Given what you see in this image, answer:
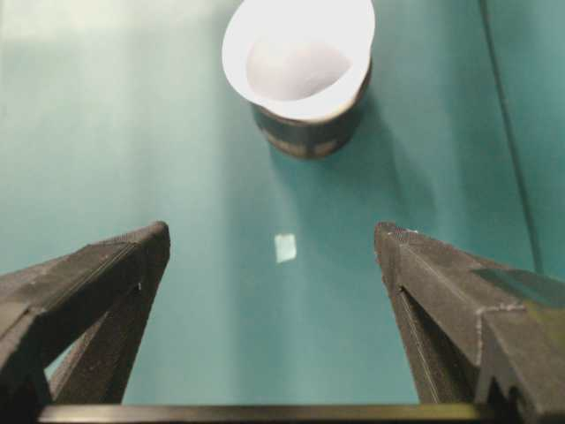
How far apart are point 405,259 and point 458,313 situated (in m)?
0.025

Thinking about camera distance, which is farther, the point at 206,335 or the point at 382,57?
the point at 382,57

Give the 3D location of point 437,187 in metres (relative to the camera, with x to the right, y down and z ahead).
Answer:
(0.093, -0.032, 0.356)

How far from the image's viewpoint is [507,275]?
80mm

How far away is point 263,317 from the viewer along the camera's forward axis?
342 mm

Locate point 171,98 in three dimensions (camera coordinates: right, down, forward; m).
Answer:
(-0.085, -0.097, 0.384)

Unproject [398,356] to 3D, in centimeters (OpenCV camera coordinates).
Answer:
(6.3, 7.1, 33.2)

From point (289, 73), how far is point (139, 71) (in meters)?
0.121

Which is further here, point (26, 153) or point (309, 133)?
point (26, 153)

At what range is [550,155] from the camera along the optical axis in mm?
358

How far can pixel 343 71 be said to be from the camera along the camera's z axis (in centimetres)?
34.3

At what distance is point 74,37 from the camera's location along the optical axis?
40.3 cm

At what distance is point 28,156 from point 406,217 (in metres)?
0.261

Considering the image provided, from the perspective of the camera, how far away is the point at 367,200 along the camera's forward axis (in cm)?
35.7

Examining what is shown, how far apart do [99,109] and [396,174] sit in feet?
0.692

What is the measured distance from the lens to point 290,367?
1.095 feet

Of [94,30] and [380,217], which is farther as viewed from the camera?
[94,30]

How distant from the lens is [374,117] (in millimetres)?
371

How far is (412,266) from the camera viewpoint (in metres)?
0.094

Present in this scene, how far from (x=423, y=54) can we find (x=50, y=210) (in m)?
0.276

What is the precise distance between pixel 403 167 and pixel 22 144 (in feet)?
0.864
